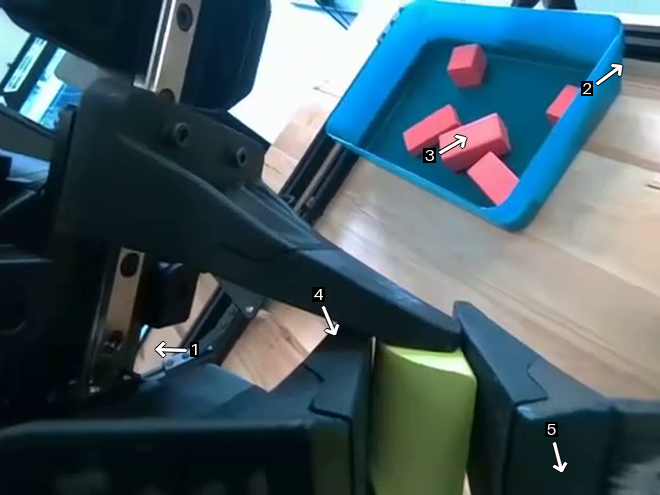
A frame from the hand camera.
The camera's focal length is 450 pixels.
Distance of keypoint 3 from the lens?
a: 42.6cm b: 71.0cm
a
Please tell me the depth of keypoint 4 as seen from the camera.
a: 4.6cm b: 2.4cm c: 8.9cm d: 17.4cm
c
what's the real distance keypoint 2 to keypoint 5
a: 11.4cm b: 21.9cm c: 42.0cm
c
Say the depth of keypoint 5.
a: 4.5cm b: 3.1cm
a
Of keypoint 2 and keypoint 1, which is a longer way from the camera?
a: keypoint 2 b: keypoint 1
b
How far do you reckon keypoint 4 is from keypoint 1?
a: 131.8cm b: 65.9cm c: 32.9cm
b
